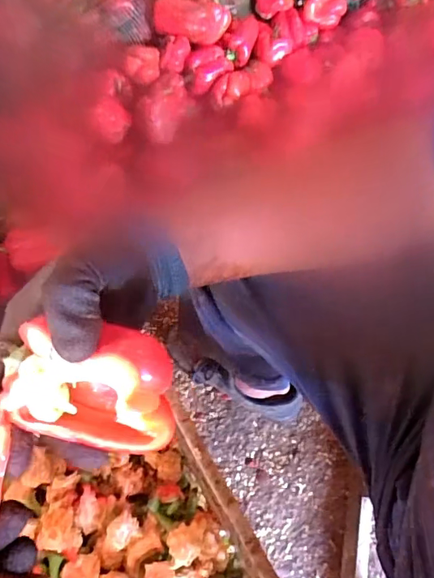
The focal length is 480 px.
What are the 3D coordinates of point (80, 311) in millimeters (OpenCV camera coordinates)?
(-73, 12, 256)

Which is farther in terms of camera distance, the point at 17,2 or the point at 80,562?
the point at 17,2

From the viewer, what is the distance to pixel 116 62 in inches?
41.90

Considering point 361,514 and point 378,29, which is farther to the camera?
point 378,29

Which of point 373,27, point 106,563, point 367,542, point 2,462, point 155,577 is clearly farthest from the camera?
point 373,27

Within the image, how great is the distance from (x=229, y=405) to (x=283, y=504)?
0.583ft

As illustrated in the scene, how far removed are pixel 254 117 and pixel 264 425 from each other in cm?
68.2

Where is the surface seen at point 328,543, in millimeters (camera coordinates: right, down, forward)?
(168, 385, 727)

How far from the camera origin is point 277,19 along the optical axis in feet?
3.708

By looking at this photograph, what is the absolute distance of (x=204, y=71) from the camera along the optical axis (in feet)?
3.387

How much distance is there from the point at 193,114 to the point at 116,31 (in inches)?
10.24

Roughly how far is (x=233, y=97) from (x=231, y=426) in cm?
69.2

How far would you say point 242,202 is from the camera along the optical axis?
4.097ft

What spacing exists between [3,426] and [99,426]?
0.051 metres

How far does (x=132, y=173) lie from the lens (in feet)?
3.682

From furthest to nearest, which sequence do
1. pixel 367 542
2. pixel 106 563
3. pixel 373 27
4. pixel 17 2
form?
pixel 373 27 → pixel 17 2 → pixel 367 542 → pixel 106 563

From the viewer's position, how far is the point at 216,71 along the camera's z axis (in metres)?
1.038

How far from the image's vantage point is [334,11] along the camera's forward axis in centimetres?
117.6

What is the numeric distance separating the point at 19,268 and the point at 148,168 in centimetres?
39.2

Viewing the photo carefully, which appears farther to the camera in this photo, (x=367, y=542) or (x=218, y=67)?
(x=218, y=67)

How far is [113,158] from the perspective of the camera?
108.0cm

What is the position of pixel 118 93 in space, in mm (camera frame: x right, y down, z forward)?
(-219, -436, 1065)

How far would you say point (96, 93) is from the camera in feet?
3.603
